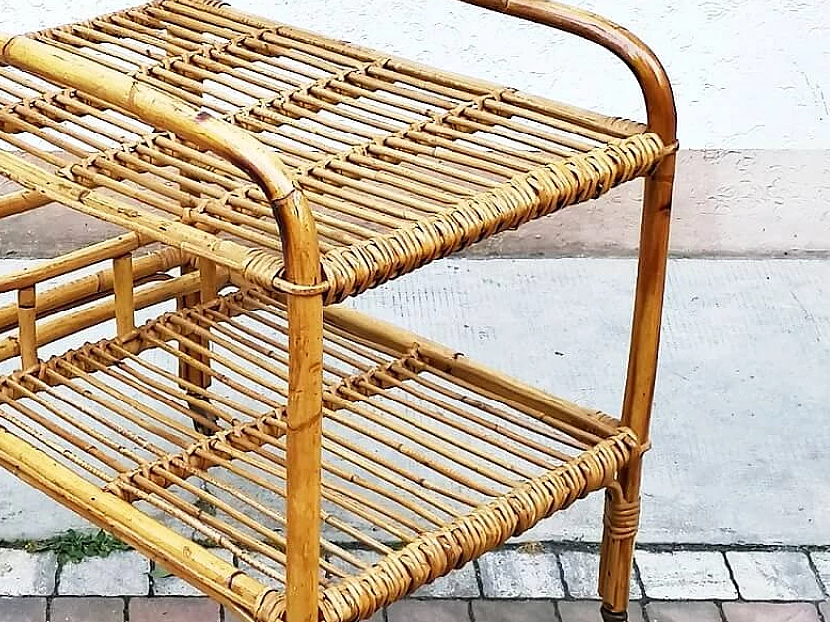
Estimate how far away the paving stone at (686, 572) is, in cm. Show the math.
Edges: (639, 576), (731, 577)
Physical size ≈ 14.1 cm
Apparent size = √((731 − 639)² + (577 − 576)²) = 92 px
Focal length ≈ 1730 px
Distance = focal length × physical size ÷ apparent size = 1730 × 14.1 ÷ 92 = 265.1 cm
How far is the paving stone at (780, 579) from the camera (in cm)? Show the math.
Edges: (732, 578), (817, 577)
Physical size ≈ 12.9 cm
Apparent size = √((817 − 732)² + (578 − 577)²) = 85 px
Distance = focal length × physical size ÷ apparent size = 1730 × 12.9 ÷ 85 = 262.6 cm
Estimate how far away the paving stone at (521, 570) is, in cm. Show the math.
Edges: (479, 574), (560, 574)
Physical size ≈ 12.5 cm
Apparent size = 560 − 479 = 81 px
Distance = focal length × physical size ÷ apparent size = 1730 × 12.5 ÷ 81 = 267.0 cm
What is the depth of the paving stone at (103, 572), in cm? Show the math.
Edges: (59, 575), (149, 575)
Physical size ≈ 13.8 cm
Apparent size = 149 − 59 = 90 px
Distance = focal length × physical size ÷ apparent size = 1730 × 13.8 ÷ 90 = 265.3 cm
